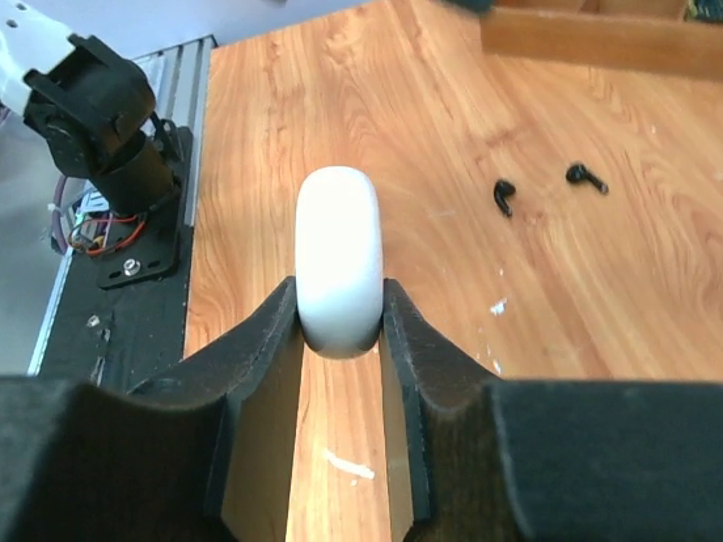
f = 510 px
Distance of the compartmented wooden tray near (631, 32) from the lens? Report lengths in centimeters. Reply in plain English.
In this image, the depth of the compartmented wooden tray near (631, 32) is roughly 43.0 centimeters.
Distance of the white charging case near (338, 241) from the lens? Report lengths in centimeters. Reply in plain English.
In this image, the depth of the white charging case near (338, 241) is roughly 11.3 centimeters.
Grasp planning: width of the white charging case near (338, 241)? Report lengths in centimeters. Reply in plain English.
The span of the white charging case near (338, 241) from edge to edge is 2.0 centimeters.
